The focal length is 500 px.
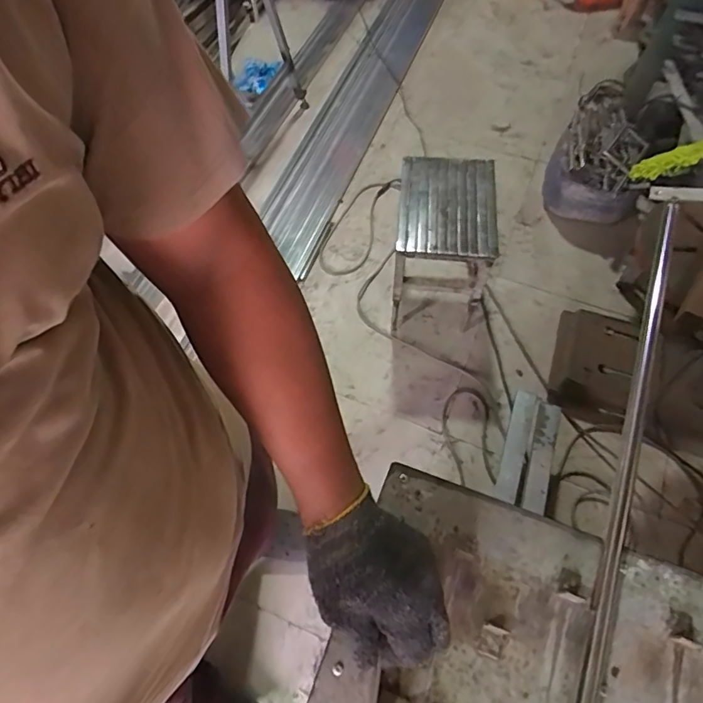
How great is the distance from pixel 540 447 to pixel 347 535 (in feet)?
3.006

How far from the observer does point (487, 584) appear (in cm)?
46.4

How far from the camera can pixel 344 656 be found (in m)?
0.438

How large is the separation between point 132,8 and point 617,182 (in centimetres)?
156.9

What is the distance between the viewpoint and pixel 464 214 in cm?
131.1

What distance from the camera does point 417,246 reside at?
4.232 ft

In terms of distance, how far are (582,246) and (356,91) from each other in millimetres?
1124

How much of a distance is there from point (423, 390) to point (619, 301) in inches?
26.99

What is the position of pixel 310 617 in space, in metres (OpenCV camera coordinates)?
(-0.098, 0.638, 1.198)

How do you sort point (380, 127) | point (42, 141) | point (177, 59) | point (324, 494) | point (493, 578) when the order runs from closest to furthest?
point (42, 141), point (177, 59), point (324, 494), point (493, 578), point (380, 127)

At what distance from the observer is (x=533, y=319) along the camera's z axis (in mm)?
1621

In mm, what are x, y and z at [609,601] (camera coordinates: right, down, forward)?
(233, 226, 453)

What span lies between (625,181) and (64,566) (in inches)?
63.55

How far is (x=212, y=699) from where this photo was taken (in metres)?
1.065

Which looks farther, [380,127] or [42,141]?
[380,127]

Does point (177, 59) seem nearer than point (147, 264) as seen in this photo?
Yes

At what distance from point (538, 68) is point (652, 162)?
100.3 cm

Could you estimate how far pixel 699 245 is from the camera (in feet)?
3.229

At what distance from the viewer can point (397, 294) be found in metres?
1.430

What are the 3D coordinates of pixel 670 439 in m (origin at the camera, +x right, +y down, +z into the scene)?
(0.837, 0.230, 1.315)

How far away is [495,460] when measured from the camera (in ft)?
4.549

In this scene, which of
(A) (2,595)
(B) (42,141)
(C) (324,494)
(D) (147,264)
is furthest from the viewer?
(C) (324,494)

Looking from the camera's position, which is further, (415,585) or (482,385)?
(482,385)
